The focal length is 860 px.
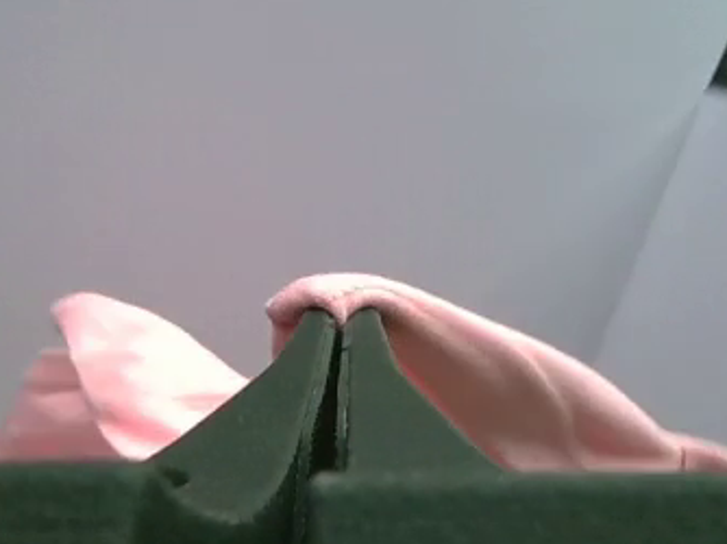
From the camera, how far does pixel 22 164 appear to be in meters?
0.720

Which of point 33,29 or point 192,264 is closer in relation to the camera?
point 33,29

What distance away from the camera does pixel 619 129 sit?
3.471 feet

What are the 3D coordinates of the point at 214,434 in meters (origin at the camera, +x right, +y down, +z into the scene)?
(-0.015, 0.017, 0.090)

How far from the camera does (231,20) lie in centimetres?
76.5

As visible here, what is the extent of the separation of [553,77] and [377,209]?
268 mm

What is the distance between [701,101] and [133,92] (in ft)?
2.488

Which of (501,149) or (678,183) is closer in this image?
(501,149)

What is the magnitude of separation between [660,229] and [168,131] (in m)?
0.693

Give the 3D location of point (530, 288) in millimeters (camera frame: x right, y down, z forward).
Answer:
(209, 19, 1068)

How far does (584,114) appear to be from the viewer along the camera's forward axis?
1019mm

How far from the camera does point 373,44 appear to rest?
84.5cm

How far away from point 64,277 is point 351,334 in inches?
27.41

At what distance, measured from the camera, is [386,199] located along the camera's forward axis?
916 mm

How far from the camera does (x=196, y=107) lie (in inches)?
30.61

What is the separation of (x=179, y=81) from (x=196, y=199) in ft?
0.370

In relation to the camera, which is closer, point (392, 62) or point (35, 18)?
point (35, 18)

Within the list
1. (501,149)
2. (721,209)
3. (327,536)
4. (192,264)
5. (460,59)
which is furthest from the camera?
(721,209)

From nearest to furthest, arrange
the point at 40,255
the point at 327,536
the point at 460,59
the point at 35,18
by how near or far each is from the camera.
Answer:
the point at 327,536
the point at 35,18
the point at 40,255
the point at 460,59

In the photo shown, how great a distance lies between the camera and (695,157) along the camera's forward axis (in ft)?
3.681

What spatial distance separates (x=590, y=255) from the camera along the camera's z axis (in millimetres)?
1107

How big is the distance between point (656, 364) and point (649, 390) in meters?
0.036

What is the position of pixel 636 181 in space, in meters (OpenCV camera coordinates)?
(0.359, -0.119, 1.106)
